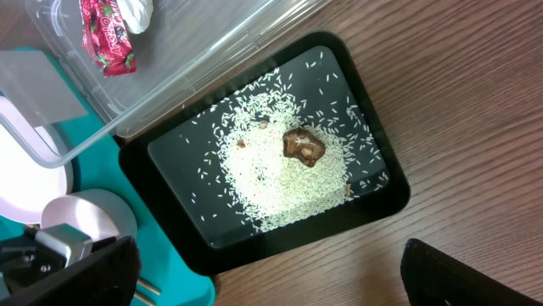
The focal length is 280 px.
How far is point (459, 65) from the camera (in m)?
0.251
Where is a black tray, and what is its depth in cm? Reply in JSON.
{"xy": [209, 257], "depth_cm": 36.0}
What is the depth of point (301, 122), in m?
0.293
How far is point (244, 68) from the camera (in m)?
0.287
